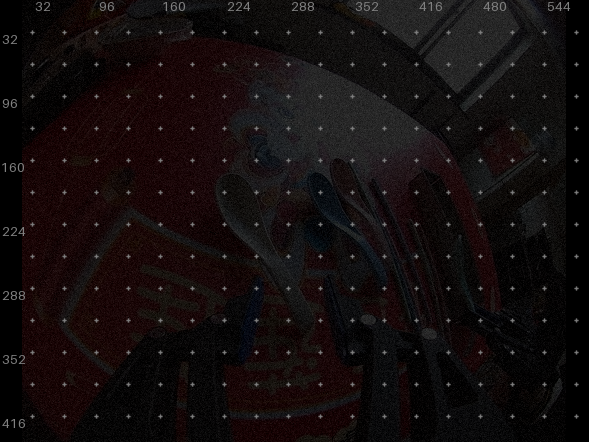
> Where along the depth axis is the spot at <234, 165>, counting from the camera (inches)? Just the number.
8.1
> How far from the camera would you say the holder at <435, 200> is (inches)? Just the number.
11.4
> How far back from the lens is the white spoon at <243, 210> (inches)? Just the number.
6.8
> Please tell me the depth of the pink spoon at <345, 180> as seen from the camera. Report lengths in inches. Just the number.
9.4
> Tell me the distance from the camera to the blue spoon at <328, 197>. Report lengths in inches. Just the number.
8.5
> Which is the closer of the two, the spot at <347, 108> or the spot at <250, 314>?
spot at <250, 314>
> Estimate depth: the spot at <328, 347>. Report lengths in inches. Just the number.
6.4
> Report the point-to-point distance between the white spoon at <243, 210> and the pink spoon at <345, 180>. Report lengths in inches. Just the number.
5.2
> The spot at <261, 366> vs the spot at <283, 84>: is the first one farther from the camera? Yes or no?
No
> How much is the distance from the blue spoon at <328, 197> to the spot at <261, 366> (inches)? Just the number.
6.8
